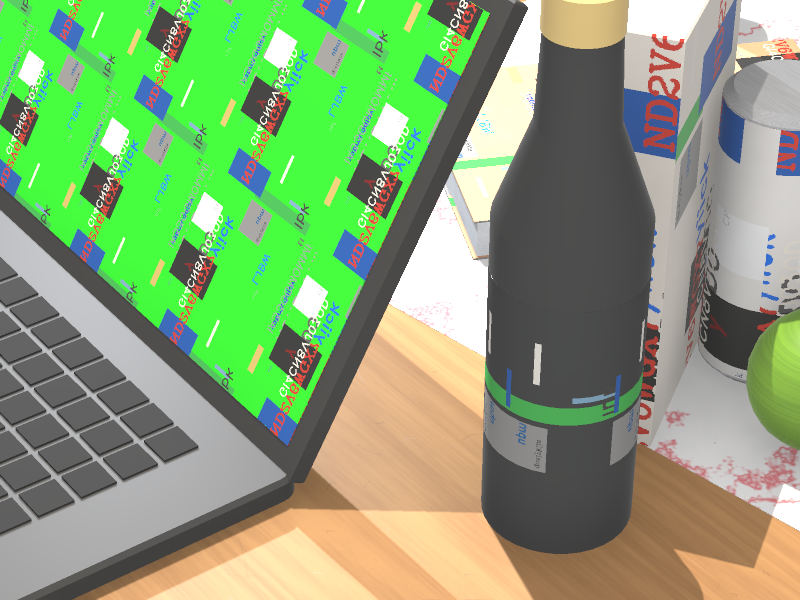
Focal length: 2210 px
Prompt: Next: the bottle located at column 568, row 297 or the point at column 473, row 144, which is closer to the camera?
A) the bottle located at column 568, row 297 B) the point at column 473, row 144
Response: A

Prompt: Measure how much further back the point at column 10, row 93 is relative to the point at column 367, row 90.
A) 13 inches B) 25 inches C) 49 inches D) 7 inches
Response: D

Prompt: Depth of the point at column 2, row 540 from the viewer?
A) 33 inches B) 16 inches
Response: A

